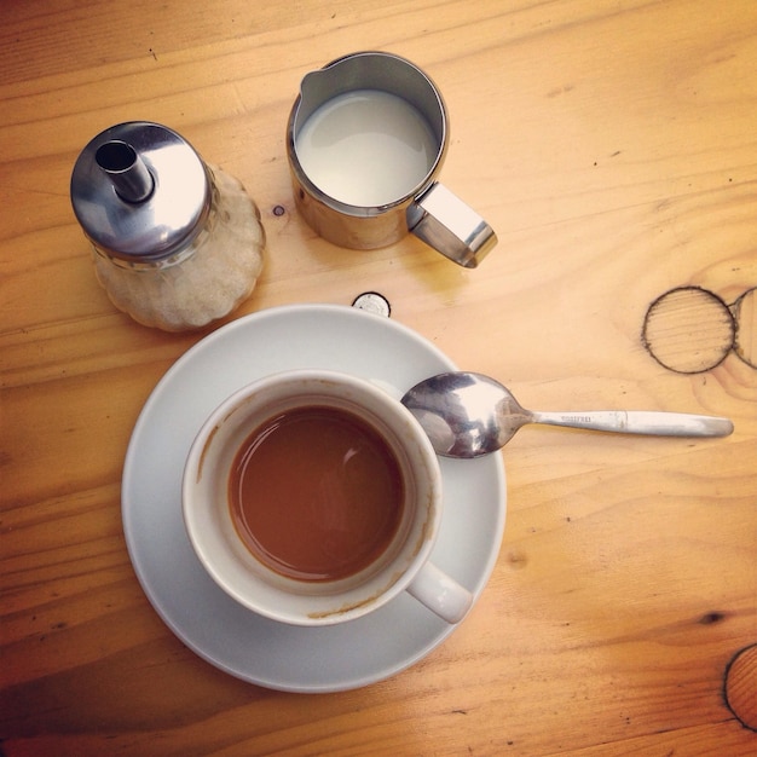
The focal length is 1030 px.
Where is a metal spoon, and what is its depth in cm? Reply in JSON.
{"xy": [501, 415], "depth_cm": 40.7}
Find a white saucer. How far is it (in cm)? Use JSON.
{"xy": [180, 562], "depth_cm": 39.4}
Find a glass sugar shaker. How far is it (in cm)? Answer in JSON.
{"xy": [166, 227], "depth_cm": 36.0}
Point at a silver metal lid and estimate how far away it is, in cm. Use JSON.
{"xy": [140, 191], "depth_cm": 35.5}
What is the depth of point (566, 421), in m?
0.415
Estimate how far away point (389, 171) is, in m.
0.416
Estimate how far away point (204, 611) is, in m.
0.394
